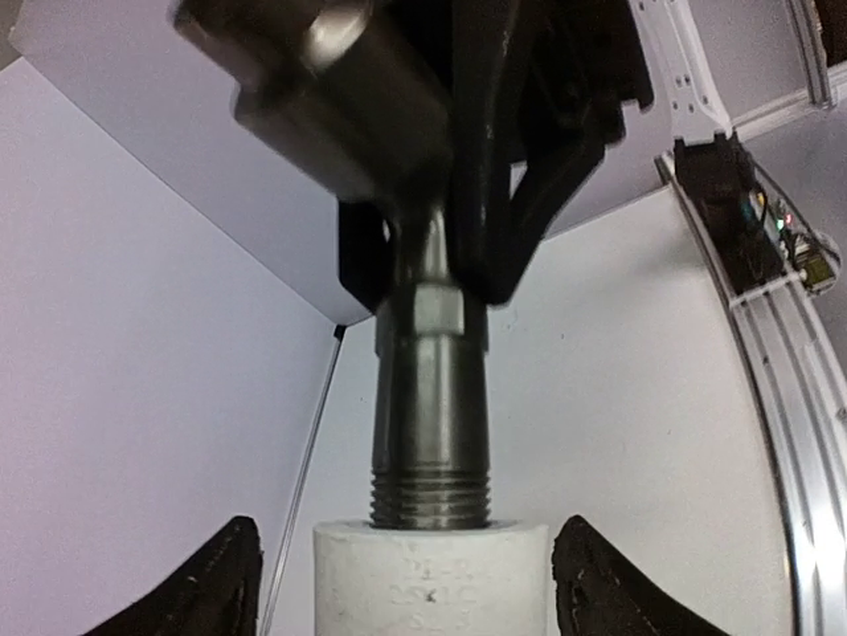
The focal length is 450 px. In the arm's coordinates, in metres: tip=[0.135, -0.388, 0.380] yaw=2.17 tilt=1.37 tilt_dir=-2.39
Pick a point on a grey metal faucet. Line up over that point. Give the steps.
Grey metal faucet: pixel (430, 424)
Spot straight below the gripper: (676, 626)
Gap right in the image ≈ 0.029 m (as if seen from straight overhead; perspective puts the point's pixel left of the landing spot)
Gap up in the image ≈ 0.002 m
Image right, in the arm's axes = (cos(yaw), sin(yaw)) = (cos(2.17), sin(2.17)) = (-0.564, 0.826)
Image up, in the arm's axes = (-sin(yaw), cos(yaw)) = (-0.826, -0.564)
Move = gap right * image right + gap up * image up = 0.029 * (-0.564, 0.826) + 0.002 * (-0.826, -0.564) = (-0.018, 0.023) m
Goal = tip + move = (0.135, -0.388) + (-0.018, 0.023) = (0.117, -0.365) m
Distance to move = sqrt((-0.018)^2 + 0.023^2) = 0.029 m
Lined up before moving (within 0.02 m)? 0.029 >= 0.02, so no
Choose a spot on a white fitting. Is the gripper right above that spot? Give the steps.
White fitting: pixel (430, 577)
Spot straight below the gripper: (676, 626)
Gap right in the image ≈ 0.025 m (as if seen from straight overhead; perspective puts the point's pixel left of the landing spot)
Gap up in the image ≈ -0.020 m (as if seen from straight overhead; perspective puts the point's pixel above the landing spot)
Image right, in the arm's axes = (cos(yaw), sin(yaw)) = (cos(2.17), sin(2.17)) = (-0.564, 0.826)
Image up, in the arm's axes = (-sin(yaw), cos(yaw)) = (-0.826, -0.564)
Move = gap right * image right + gap up * image up = 0.025 * (-0.564, 0.826) + (-0.020) * (-0.826, -0.564) = (0.002, 0.032) m
Goal = tip + move = (0.135, -0.388) + (0.002, 0.032) = (0.137, -0.356) m
Distance to move = sqrt(0.002^2 + 0.032^2) = 0.032 m
Lined up (within 0.02 m)? 0.032 >= 0.02, so no
